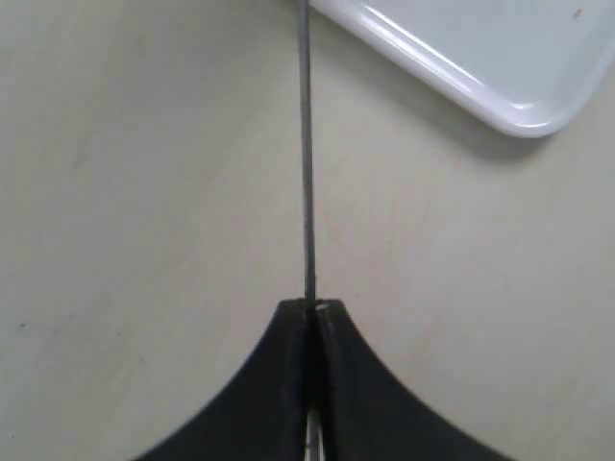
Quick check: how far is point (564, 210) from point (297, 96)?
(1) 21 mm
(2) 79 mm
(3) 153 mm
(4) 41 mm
3
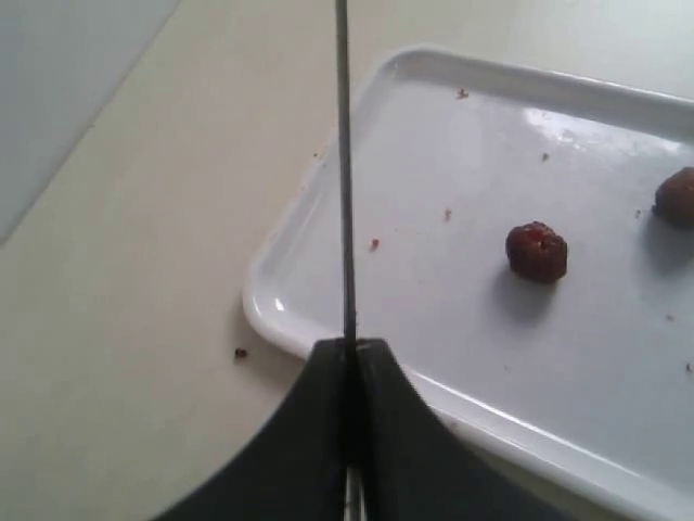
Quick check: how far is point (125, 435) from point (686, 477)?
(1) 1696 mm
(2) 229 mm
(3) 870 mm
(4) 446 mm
2
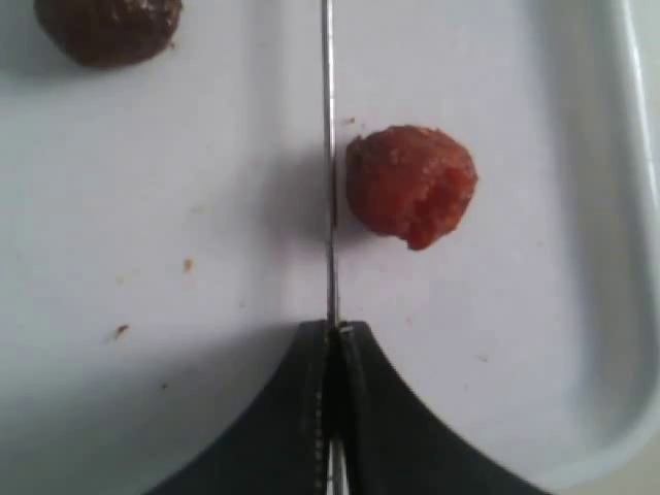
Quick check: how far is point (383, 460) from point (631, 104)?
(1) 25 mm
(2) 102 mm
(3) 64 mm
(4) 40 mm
2
